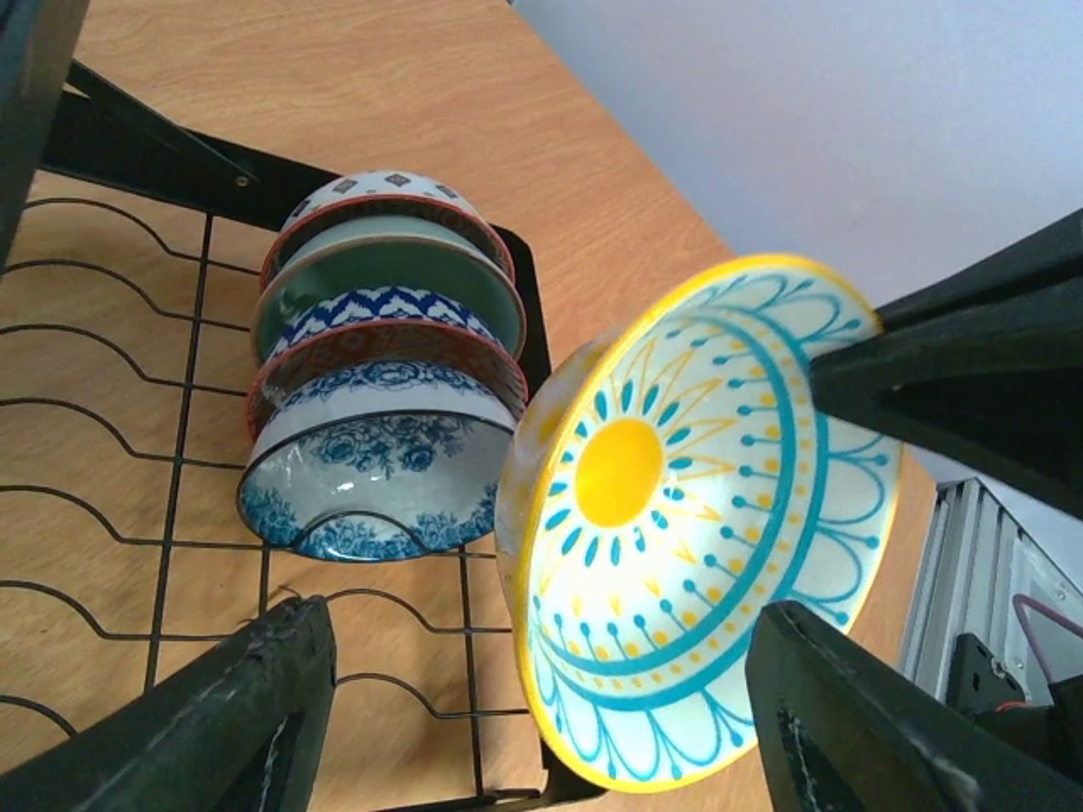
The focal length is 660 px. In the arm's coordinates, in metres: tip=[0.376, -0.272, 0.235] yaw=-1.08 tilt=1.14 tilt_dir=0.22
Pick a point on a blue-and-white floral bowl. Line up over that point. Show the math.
Blue-and-white floral bowl: at (374, 466)
Where the gripper would land: (247, 772)
Gap right in the image ≈ 0.021 m
Gap up in the image ≈ 0.129 m
Image right, in the arm's axes = (cos(yaw), sin(yaw)) = (cos(-1.08), sin(-1.08)) = (0.471, -0.882)
Image up, in the arm's axes = (-sin(yaw), cos(yaw)) = (0.882, 0.471)
Move = gap right * image right + gap up * image up = 0.021 * (0.471, -0.882) + 0.129 * (0.882, 0.471) = (0.124, 0.042) m
Target = tip + move = (0.376, -0.272) + (0.124, 0.042) = (0.500, -0.230) m
Distance to move = sqrt(0.124^2 + 0.042^2) = 0.131 m
Lined up before the move (within 0.02 m)? 0.131 >= 0.02, so no
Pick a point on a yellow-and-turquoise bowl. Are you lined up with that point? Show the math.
Yellow-and-turquoise bowl: at (679, 494)
Where the gripper would land: (247, 772)
Gap right in the image ≈ 0.075 m
Gap up in the image ≈ 0.063 m
Image right, in the arm's axes = (cos(yaw), sin(yaw)) = (cos(-1.08), sin(-1.08)) = (0.471, -0.882)
Image up, in the arm's axes = (-sin(yaw), cos(yaw)) = (0.882, 0.471)
Move = gap right * image right + gap up * image up = 0.075 * (0.471, -0.882) + 0.063 * (0.882, 0.471) = (0.091, -0.036) m
Target = tip + move = (0.376, -0.272) + (0.091, -0.036) = (0.467, -0.308) m
Distance to move = sqrt(0.091^2 + (-0.036)^2) = 0.098 m
Lined up (within 0.02 m)? 0.098 >= 0.02, so no
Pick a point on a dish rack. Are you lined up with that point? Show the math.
Dish rack: at (132, 159)
Where the gripper would land: (247, 772)
Gap right in the image ≈ -0.121 m
Gap up in the image ≈ 0.236 m
Image right, in the arm's axes = (cos(yaw), sin(yaw)) = (cos(-1.08), sin(-1.08)) = (0.471, -0.882)
Image up, in the arm's axes = (-sin(yaw), cos(yaw)) = (0.882, 0.471)
Move = gap right * image right + gap up * image up = -0.121 * (0.471, -0.882) + 0.236 * (0.882, 0.471) = (0.151, 0.218) m
Target = tip + move = (0.376, -0.272) + (0.151, 0.218) = (0.527, -0.054) m
Distance to move = sqrt(0.151^2 + 0.218^2) = 0.265 m
Lined up (within 0.02 m)? 0.265 >= 0.02, so no
